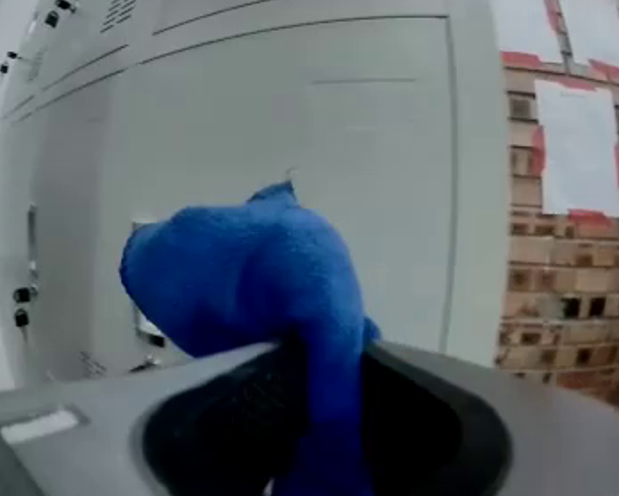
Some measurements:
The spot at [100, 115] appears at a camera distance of 227 mm.
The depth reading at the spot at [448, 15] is 117 mm.
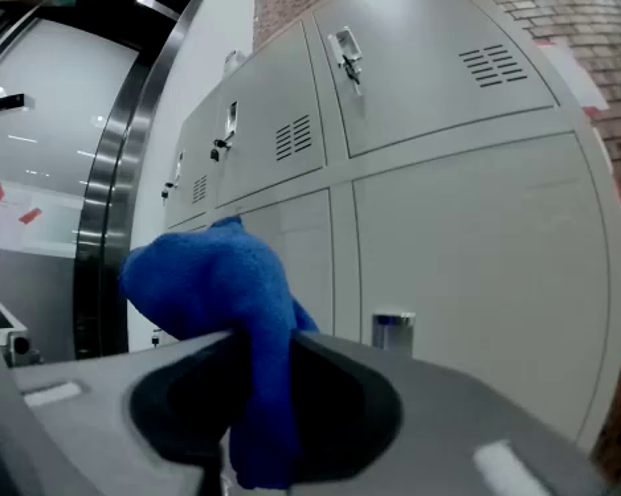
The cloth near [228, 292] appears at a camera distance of 95 mm.
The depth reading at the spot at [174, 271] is 88 mm.
